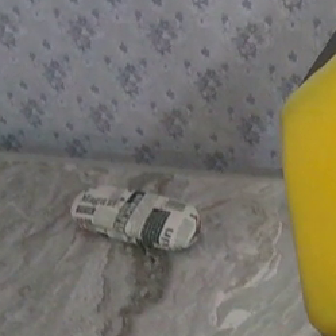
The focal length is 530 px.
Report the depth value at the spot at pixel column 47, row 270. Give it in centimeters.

That's 62 centimeters.

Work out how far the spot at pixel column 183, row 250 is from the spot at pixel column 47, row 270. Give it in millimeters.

roughly 153 millimeters

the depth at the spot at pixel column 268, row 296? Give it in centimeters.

The depth is 54 centimeters.

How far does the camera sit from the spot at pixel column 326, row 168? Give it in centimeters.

7 centimeters, roughly.

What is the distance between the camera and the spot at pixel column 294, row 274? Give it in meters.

The camera is 0.56 meters from the spot at pixel column 294, row 274.

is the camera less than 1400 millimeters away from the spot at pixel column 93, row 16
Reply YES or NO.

YES

